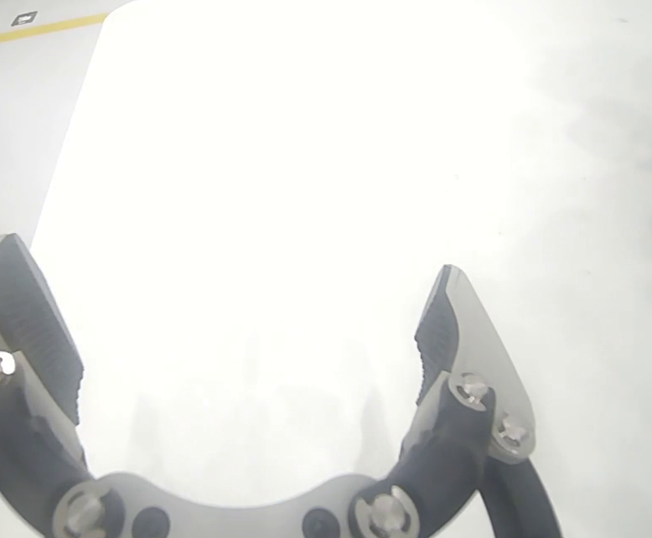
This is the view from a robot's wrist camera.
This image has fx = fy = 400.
closer to viewer the surface at (x=315, y=240) vs the surface at (x=13, y=12):
surface at (x=315, y=240)
deeper object, the surface at (x=73, y=331) vs the surface at (x=30, y=53):
surface at (x=30, y=53)
the surface at (x=193, y=10) range from camera (inches):
16.4
depth reading for the surface at (x=396, y=301) (inches):
9.4
camera-to-surface at (x=361, y=450) distance (inches):
7.8
